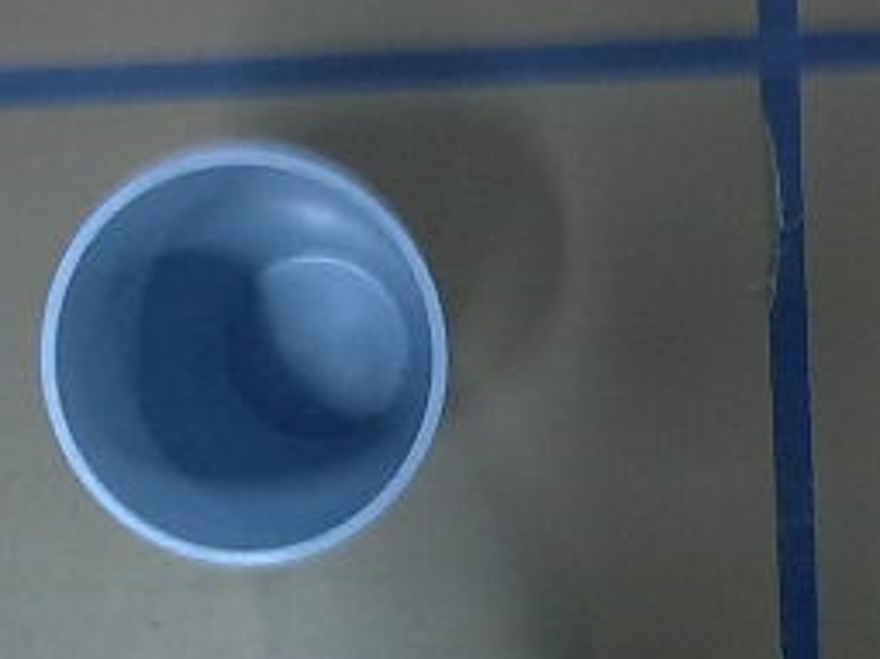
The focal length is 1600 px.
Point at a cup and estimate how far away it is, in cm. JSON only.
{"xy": [239, 357], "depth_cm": 38.4}
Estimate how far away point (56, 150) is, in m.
0.39
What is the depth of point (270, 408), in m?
0.39
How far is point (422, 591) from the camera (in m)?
0.40
